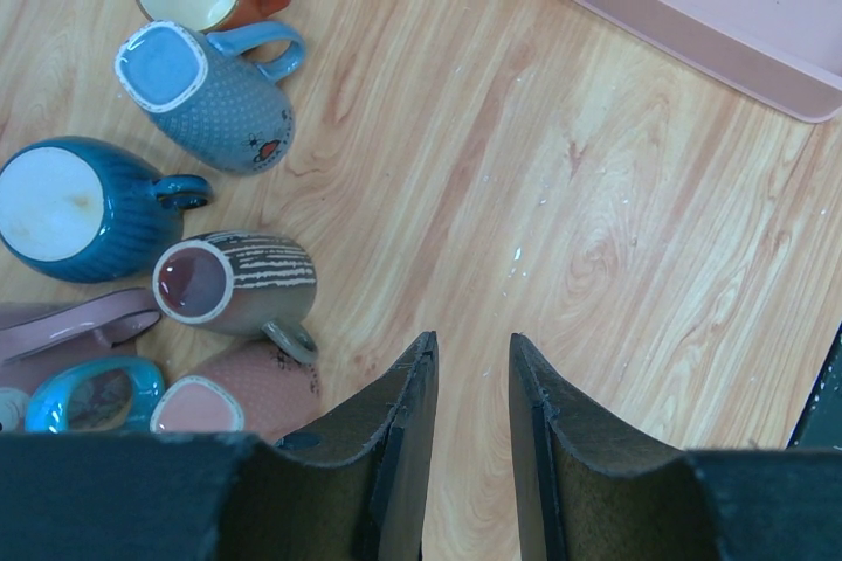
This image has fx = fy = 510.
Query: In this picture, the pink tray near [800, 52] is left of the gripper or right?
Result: For the pink tray near [800, 52], it's right.
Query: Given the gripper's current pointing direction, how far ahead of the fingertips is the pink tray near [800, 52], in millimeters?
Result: 233 mm or so.
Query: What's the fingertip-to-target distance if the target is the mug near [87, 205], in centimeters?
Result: I'd put it at 25.2 cm.
